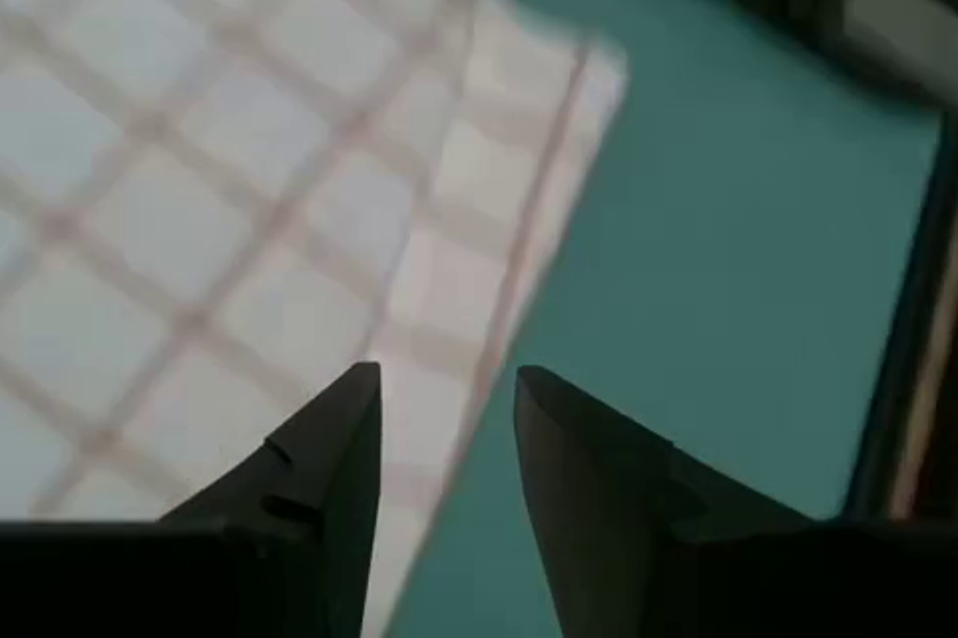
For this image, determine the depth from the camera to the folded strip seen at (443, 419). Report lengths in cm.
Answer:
28 centimetres
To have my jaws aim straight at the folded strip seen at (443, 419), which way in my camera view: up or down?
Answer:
Down
